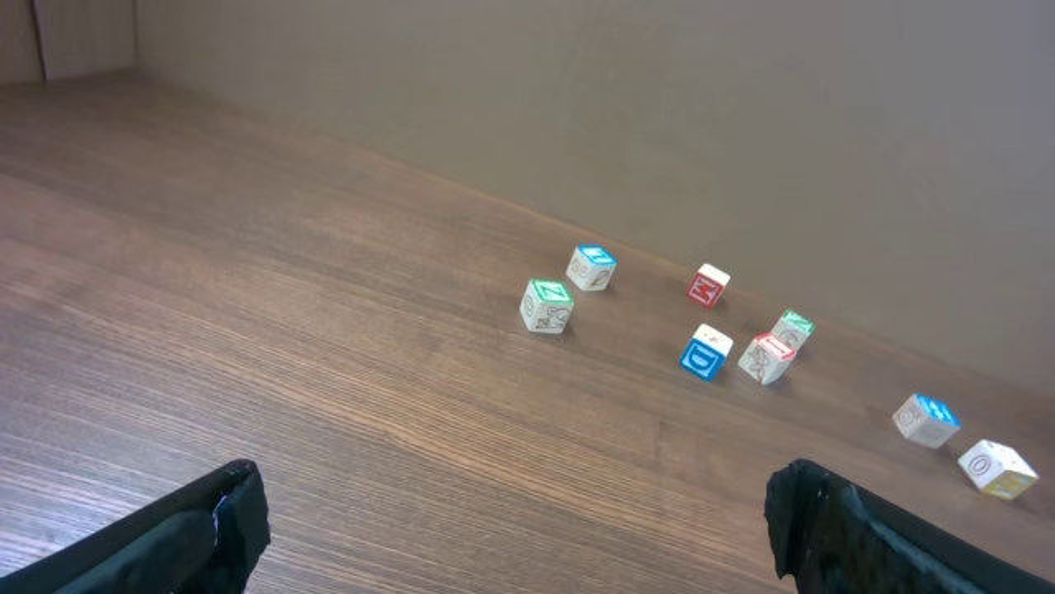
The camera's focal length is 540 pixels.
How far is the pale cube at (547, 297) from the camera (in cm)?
42.8
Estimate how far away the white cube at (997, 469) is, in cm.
44.5
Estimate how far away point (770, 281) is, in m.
0.62
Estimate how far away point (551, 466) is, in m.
0.32
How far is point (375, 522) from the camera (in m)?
0.26
